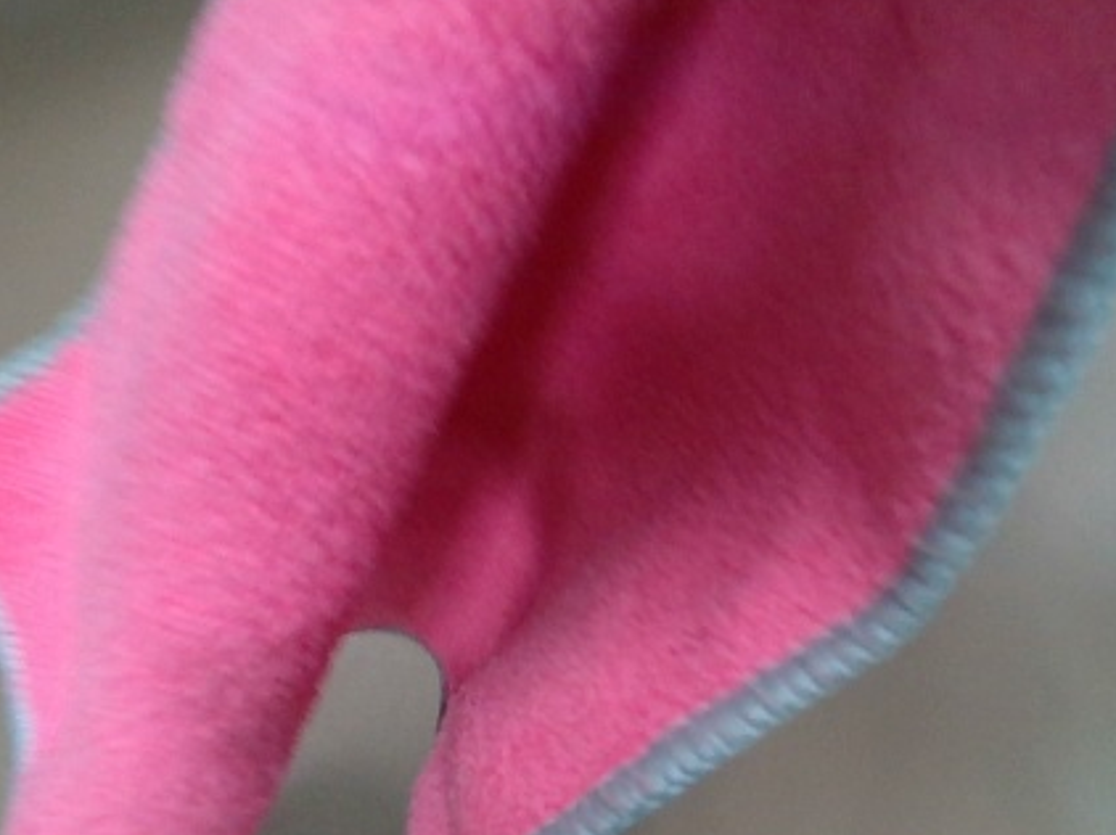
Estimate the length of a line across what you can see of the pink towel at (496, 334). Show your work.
Actual size ≈ 8.4 cm
Endpoints: (171, 107), (912, 625)
Apparent size = √((912 − 171)² + (625 − 107)²) = 904 px
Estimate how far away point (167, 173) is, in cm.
9.8
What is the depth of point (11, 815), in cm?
30.9
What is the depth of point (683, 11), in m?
0.092
